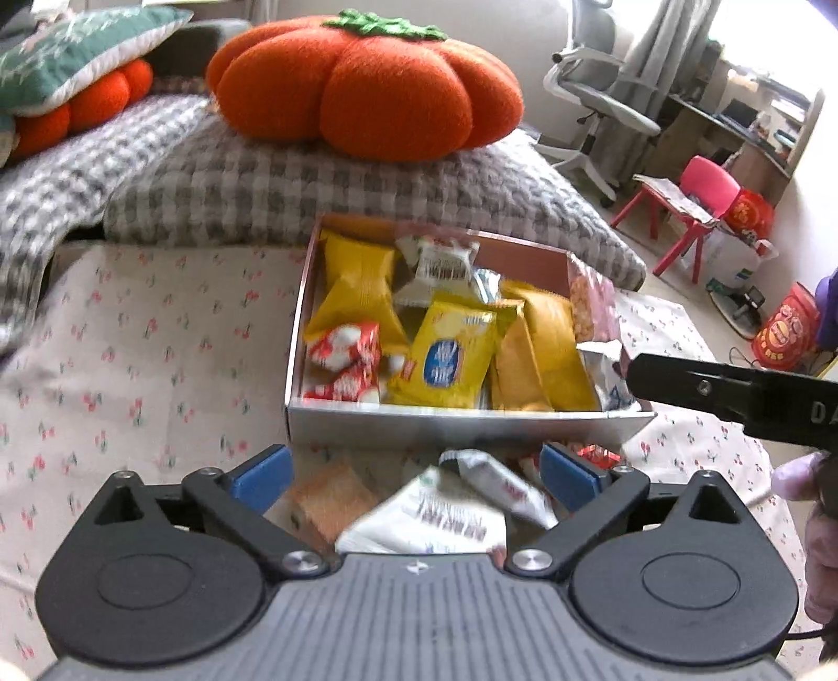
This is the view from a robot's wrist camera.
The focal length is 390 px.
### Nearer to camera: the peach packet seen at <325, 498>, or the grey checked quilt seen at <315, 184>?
The peach packet

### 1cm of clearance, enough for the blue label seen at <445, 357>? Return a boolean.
False

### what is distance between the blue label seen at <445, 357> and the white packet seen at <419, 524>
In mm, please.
110mm

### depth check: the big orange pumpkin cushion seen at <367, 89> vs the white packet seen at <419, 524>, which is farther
The big orange pumpkin cushion

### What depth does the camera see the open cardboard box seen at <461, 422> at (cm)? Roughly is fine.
21cm

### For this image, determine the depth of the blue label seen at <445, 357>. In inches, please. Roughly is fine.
10in

